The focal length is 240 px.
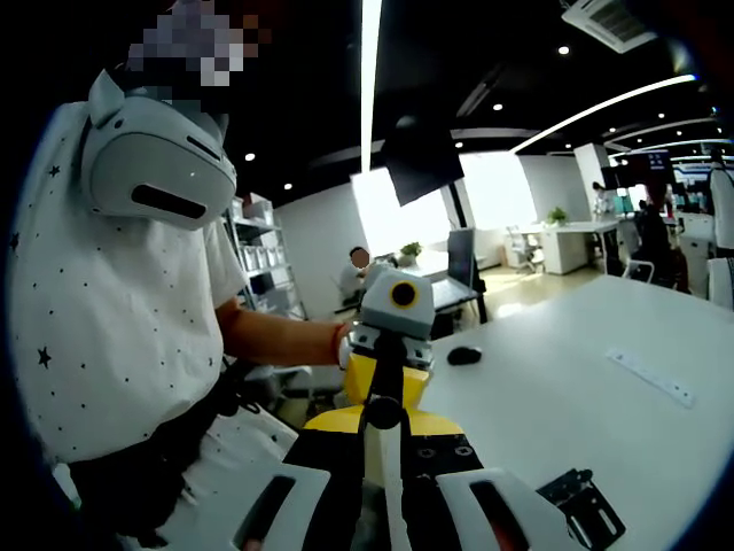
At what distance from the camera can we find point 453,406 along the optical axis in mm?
479

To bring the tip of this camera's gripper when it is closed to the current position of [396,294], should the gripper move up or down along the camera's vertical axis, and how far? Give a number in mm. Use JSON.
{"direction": "up", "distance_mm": 62}

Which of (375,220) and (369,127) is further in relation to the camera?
(375,220)

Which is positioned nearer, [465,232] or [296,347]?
[296,347]

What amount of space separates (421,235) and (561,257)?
8.164 ft

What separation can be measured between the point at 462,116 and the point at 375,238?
2735mm

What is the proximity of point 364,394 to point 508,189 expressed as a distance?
5.50m

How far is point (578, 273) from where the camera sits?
2.99 meters

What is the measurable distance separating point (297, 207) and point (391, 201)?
1732mm

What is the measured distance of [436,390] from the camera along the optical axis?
0.56 m

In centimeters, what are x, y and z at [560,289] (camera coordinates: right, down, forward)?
(252.1, -6.6, 271.2)

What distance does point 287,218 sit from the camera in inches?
164.27

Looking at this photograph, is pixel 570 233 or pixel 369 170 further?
pixel 369 170

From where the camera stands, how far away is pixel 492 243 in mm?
4572

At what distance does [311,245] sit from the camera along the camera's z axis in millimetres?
4214

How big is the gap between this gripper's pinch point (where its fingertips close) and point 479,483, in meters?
0.08

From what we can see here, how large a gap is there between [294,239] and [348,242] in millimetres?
1019

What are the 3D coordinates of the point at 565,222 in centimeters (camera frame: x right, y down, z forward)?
(344.4, -133.3, 337.3)

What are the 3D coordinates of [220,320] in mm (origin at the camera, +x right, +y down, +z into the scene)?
(-269, 45, 352)

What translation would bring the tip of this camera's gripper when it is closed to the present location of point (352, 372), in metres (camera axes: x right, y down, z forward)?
(-0.022, -0.009, 0.035)

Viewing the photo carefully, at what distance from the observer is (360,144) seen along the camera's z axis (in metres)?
3.13

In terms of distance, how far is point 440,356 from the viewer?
2.338 ft

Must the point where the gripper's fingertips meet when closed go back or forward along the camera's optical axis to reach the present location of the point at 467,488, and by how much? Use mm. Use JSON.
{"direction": "back", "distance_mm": 79}

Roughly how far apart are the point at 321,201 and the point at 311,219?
1.262 ft

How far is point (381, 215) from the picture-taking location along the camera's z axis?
13.686 ft

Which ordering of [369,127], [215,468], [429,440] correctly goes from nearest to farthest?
[429,440] → [215,468] → [369,127]

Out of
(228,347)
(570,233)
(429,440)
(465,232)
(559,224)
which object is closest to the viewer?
(429,440)
